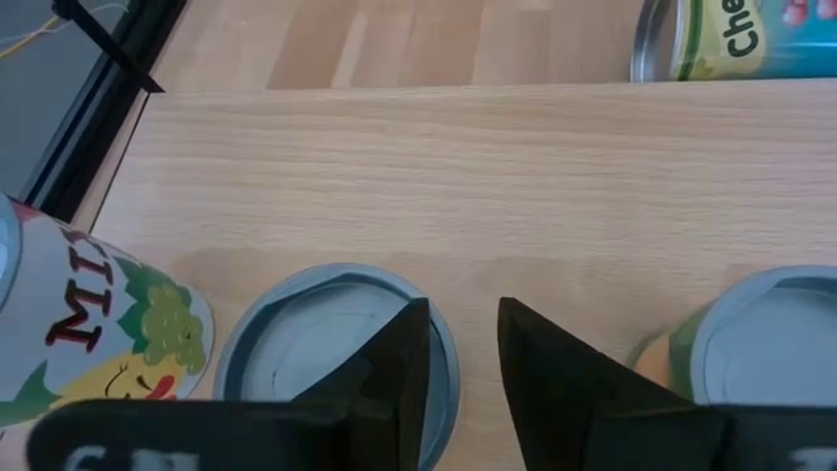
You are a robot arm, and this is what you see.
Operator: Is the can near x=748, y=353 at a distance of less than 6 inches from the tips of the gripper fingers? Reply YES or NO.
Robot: YES
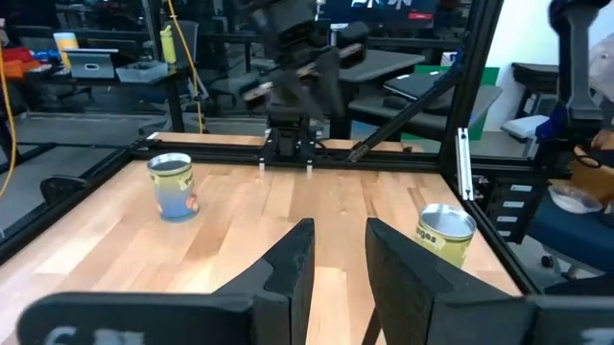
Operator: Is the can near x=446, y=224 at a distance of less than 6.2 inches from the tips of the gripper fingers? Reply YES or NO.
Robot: NO
